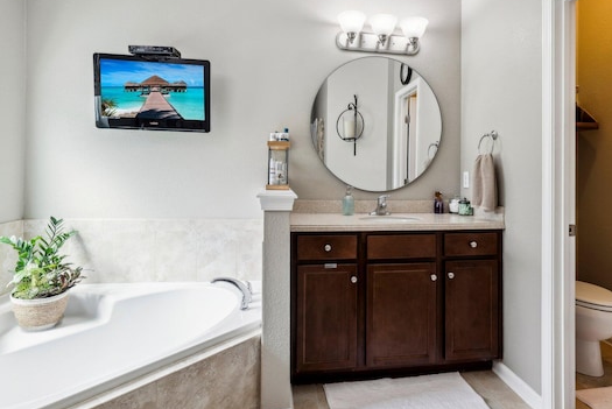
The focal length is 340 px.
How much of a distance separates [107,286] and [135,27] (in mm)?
1709

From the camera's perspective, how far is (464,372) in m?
2.15

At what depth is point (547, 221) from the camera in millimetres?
1684

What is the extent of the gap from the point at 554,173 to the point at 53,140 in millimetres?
2956

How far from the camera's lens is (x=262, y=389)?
1.69m

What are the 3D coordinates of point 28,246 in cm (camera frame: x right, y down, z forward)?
(-156, 23, 200)

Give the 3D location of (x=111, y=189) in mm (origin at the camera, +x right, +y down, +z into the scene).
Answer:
(-1294, -105, 2333)

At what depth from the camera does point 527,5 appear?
1.80 meters

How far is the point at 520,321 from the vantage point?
6.29 ft

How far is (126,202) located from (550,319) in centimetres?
257

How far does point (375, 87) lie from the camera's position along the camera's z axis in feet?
8.15

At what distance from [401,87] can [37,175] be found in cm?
256

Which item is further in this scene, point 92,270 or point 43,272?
point 92,270

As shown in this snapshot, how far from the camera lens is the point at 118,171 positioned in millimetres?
2334

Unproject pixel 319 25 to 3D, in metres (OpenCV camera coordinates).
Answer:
(0.10, -1.29, 2.42)

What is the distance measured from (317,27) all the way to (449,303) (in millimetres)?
2040

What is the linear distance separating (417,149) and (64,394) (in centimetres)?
235

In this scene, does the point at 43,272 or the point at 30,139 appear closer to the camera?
the point at 43,272

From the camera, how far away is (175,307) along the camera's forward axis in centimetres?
217

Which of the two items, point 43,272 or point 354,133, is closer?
point 43,272

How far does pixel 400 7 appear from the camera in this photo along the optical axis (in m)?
2.49
